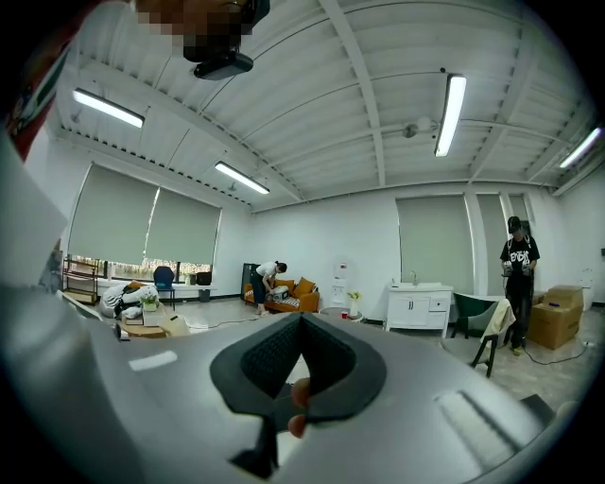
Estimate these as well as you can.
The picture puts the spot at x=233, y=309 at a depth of 9 feet.
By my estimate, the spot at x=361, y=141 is 6 feet from the camera.
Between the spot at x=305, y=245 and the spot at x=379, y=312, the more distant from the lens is the spot at x=305, y=245.
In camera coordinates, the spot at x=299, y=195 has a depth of 11 feet.
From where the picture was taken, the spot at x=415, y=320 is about 5 feet away.
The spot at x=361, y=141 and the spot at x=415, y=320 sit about 9 feet from each other.
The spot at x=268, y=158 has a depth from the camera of 7 feet.
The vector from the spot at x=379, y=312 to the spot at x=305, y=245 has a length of 7 feet.
